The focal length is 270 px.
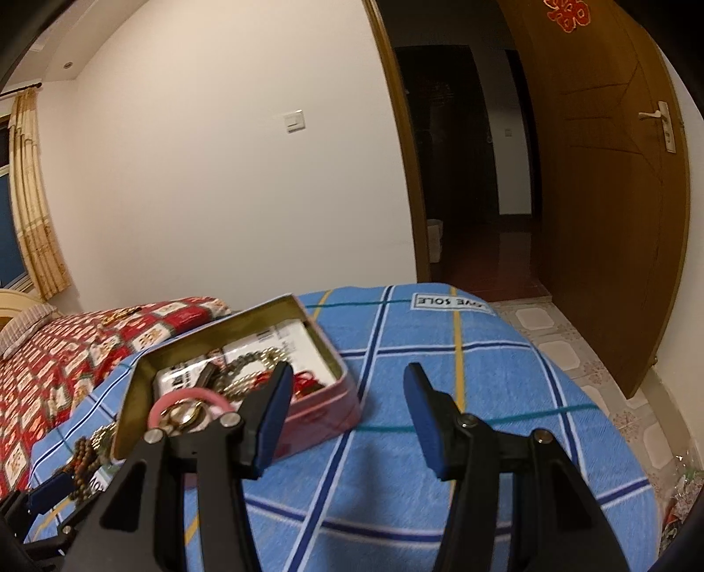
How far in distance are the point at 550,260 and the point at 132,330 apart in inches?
71.70

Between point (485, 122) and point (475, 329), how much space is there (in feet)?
9.477

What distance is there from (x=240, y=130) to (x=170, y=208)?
2.135ft

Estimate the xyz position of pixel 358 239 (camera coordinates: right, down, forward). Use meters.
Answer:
(0.071, -0.295, 1.268)

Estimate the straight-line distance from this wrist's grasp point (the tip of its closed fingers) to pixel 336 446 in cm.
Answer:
7.9

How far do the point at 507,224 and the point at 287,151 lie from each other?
2.513 meters

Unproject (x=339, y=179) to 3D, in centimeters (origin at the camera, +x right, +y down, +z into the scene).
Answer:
(-2.0, -54.9, 113.9)

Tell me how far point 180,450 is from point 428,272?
4.411 feet

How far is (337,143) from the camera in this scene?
3.469ft

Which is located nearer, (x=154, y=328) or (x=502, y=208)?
(x=154, y=328)

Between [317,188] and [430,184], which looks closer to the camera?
[317,188]

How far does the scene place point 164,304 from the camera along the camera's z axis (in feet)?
1.900

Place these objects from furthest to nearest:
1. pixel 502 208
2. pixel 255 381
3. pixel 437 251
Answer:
pixel 502 208, pixel 437 251, pixel 255 381

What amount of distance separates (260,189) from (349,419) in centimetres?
127.6

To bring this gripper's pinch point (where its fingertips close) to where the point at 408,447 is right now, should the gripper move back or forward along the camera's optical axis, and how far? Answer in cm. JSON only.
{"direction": "forward", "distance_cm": 2.7}

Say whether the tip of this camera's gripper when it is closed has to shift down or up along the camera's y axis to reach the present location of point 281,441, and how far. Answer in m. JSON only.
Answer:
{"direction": "down", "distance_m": 0.058}

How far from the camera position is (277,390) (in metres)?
0.096

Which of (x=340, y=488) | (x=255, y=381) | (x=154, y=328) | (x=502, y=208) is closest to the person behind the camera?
(x=340, y=488)

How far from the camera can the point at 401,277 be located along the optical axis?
4.389 feet

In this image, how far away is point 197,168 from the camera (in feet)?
3.855

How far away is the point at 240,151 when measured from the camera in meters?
1.117

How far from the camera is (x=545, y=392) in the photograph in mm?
150

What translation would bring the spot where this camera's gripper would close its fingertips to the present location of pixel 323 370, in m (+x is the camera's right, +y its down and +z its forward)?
(-0.019, 0.025, 0.101)

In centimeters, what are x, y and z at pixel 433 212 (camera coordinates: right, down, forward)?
(93.1, -91.3, 259.1)

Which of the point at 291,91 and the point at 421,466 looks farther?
the point at 291,91

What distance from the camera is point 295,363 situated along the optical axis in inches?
9.76

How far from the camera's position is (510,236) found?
2.288 meters
